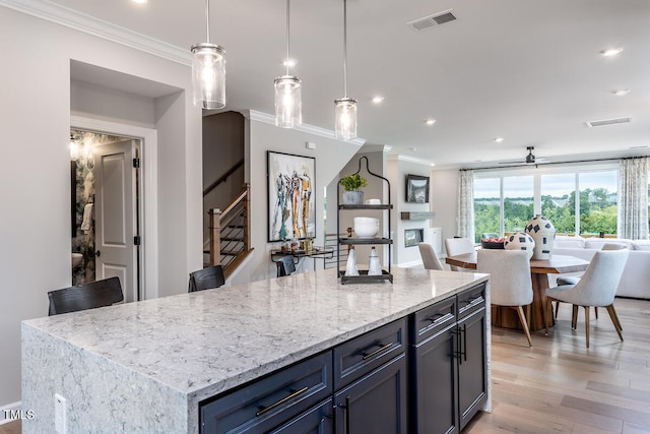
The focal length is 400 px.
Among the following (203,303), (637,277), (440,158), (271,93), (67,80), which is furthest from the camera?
(440,158)

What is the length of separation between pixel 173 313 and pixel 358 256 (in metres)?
6.84

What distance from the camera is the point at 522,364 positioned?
351 centimetres

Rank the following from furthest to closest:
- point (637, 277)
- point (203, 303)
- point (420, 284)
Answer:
point (637, 277)
point (420, 284)
point (203, 303)

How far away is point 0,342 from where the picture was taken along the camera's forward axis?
8.13 ft

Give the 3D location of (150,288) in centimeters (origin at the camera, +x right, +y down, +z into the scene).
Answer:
(-163, 66, 378)

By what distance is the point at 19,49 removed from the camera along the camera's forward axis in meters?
2.55

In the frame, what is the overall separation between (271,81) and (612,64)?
3184 mm

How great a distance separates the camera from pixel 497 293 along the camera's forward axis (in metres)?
4.07

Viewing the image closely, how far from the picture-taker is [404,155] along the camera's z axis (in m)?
9.27

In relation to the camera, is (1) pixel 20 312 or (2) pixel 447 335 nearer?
(2) pixel 447 335

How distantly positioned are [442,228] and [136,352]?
1106 cm

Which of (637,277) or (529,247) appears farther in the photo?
(637,277)

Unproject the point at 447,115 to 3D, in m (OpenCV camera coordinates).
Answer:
(1.69, -1.40, 5.58)

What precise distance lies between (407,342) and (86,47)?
291 centimetres

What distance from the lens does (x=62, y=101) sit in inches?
108

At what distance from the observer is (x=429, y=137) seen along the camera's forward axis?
7223 mm

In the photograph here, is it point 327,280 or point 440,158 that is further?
point 440,158

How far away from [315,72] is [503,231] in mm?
8828

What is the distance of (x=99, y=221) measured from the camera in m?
4.32

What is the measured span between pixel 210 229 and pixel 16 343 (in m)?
2.06

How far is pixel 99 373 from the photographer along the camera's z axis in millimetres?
1148

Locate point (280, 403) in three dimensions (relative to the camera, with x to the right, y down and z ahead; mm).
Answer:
(-124, 521, 1135)
